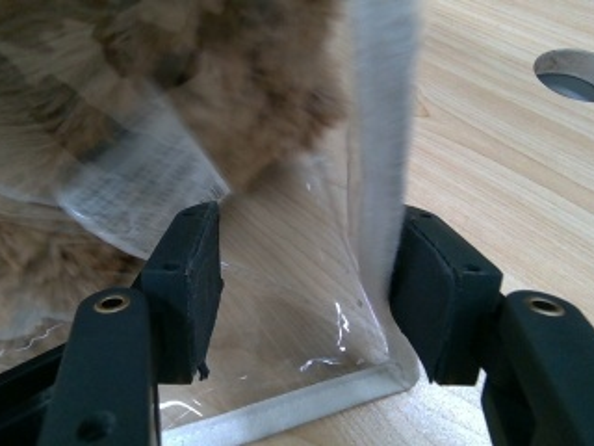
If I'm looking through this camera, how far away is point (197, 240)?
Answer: Approx. 8.2 centimeters
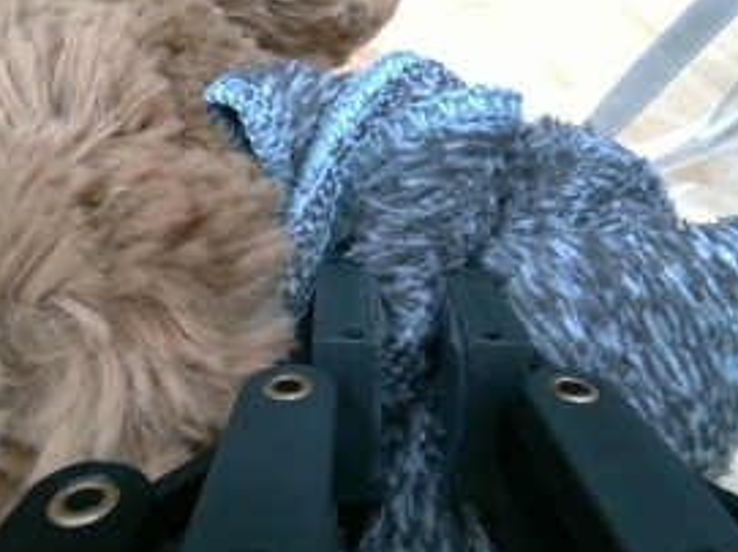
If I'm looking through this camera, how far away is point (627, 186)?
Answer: Approx. 13.2 centimeters
